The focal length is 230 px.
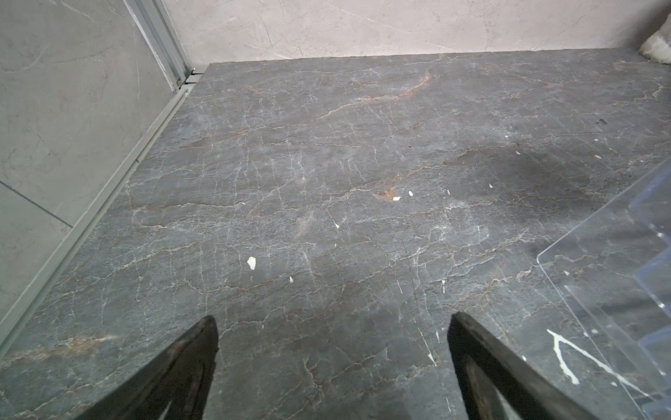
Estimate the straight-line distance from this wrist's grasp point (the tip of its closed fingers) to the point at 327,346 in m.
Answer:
0.06

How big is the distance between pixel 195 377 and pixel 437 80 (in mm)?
369

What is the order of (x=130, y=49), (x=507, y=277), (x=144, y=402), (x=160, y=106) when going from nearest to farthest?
(x=144, y=402) → (x=507, y=277) → (x=130, y=49) → (x=160, y=106)

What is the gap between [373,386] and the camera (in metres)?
0.13

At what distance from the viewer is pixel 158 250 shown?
18.8 cm

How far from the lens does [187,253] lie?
0.19 meters

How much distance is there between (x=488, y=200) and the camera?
203 millimetres

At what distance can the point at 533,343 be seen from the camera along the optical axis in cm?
14.1

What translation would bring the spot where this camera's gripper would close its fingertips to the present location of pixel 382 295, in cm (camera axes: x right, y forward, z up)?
(3.3, 6.7, -1.1)

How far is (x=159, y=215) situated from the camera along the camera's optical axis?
209mm

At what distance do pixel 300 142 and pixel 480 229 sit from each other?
18.8 cm

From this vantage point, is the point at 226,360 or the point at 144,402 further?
the point at 226,360

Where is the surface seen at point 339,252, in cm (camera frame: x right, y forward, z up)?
(0.3, 18.1, -3.8)

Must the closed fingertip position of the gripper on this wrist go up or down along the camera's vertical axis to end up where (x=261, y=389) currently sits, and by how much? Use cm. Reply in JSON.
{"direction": "down", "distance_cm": 5.0}

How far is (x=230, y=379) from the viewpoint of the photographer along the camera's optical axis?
0.14m

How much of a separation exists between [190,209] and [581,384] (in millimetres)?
291

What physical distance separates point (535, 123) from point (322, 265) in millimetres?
276

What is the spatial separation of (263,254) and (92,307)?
0.12m

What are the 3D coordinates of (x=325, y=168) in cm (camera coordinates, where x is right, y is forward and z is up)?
(-1.0, 23.3, 2.9)

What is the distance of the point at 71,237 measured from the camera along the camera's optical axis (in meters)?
0.26

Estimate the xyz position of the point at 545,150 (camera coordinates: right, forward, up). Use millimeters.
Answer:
(211, 235, 46)

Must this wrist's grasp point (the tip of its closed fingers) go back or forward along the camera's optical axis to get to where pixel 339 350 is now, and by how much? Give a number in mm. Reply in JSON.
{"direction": "forward", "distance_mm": 50}

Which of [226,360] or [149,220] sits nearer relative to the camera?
[226,360]

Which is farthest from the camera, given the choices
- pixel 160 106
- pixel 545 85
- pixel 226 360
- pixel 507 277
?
pixel 160 106

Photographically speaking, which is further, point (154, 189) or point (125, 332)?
point (154, 189)

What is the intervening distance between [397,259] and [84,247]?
9.97 inches

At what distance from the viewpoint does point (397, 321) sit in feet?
0.50
